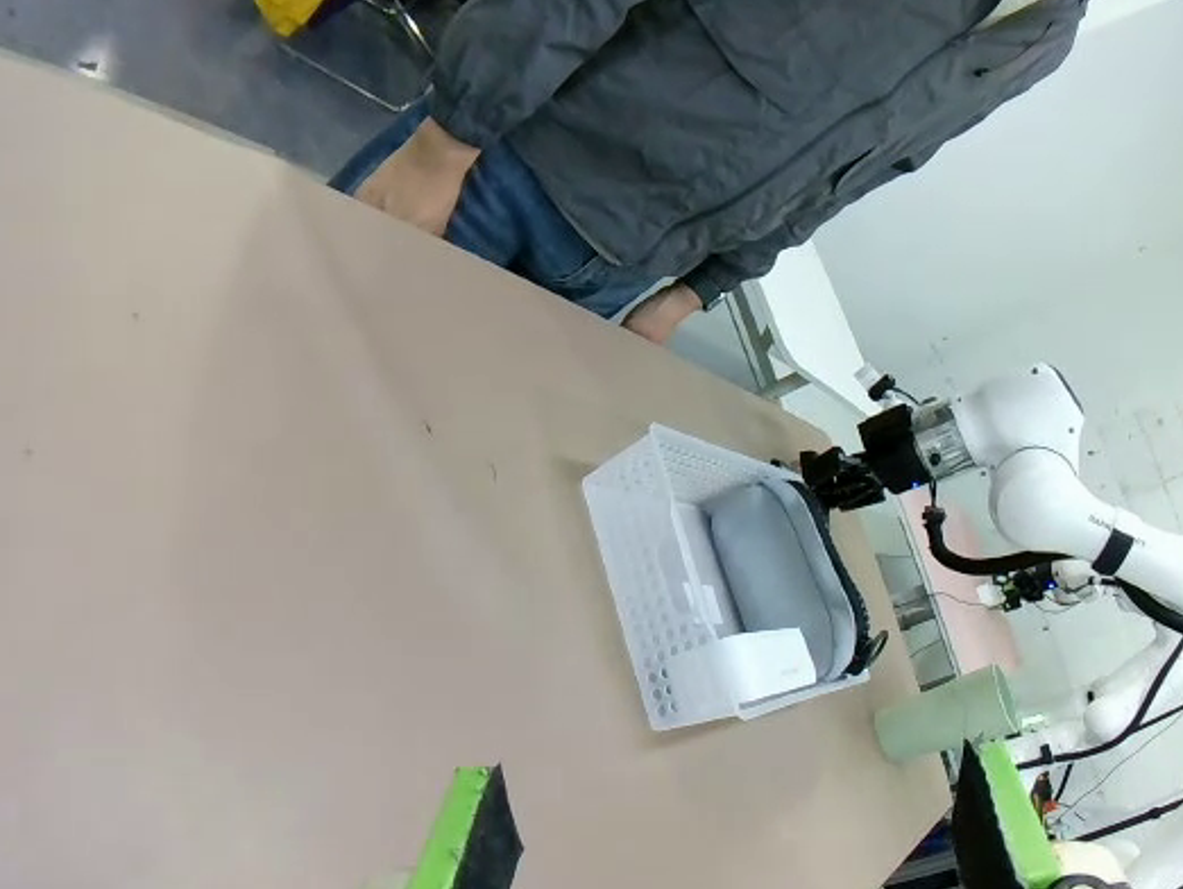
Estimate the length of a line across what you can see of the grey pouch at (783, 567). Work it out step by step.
Real span ≈ 18.5 cm
Opposite edges: (744, 489), (838, 678)
Span in pixels = sqrt((838 - 744)^2 + (678 - 489)^2) = 211 px
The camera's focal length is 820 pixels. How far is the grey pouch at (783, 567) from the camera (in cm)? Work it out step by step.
Distance = focal length * real span / span in pixels = 820 * 18.5 / 211 = 71.9 cm
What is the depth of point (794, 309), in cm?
162.4
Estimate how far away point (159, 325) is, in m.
0.34
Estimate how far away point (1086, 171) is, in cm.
243.4
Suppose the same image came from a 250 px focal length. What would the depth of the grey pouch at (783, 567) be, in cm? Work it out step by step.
Distance = focal length * real span / span in pixels = 250 * 18.5 / 211 = 21.9 cm
